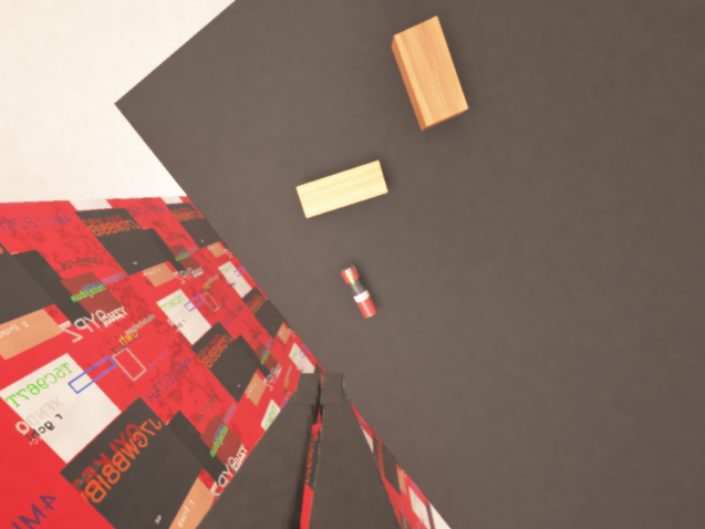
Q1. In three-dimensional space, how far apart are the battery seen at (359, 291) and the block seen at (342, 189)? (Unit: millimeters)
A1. 122 millimeters.

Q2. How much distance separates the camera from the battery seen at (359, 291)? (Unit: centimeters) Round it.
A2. 45 centimeters.

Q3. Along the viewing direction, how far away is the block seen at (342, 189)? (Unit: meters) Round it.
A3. 0.42 meters.

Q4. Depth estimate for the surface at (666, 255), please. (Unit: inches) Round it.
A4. 18 inches.

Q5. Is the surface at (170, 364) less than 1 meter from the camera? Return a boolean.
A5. True

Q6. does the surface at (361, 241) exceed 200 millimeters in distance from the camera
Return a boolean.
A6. True

